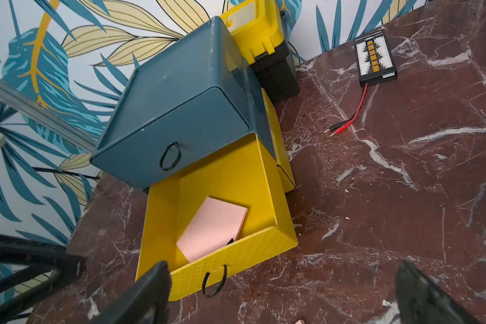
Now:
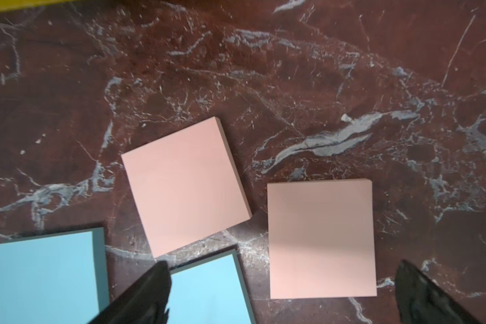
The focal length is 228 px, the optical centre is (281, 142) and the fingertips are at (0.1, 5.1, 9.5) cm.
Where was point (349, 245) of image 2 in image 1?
out of view
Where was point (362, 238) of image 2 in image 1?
out of view
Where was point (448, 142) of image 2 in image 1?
[473, 309]
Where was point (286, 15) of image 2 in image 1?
[329, 239]
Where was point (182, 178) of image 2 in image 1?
out of view
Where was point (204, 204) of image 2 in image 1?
out of view
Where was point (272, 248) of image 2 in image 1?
out of view
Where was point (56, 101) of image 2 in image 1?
out of view
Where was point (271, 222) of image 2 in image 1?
out of view
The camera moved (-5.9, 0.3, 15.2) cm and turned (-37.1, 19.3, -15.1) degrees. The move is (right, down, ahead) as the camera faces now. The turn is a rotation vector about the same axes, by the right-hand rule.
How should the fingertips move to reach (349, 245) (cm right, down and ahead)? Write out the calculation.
Same point in image 1: out of view, so can't triangulate
Depth by eye ≈ 16.6 cm
Right of the camera ≈ 5.0 cm
Down from the camera ≈ 7.0 cm
From the fingertips = (right, down, depth) - fingertips = (5.0, 7.0, 16.6) - (0.1, 5.1, 9.5) = (4.9, 1.9, 7.1) cm
Between the fingers? no
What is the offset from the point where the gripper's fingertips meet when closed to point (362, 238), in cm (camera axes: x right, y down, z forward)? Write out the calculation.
Same point in image 1: out of view, so can't triangulate
Depth by eye ≈ 16.6 cm
Right of the camera ≈ 6.0 cm
Down from the camera ≈ 6.6 cm
From the fingertips = (right, down, depth) - fingertips = (6.0, 6.6, 16.6) - (0.1, 5.1, 9.5) = (5.9, 1.5, 7.1) cm
Between the fingers? no
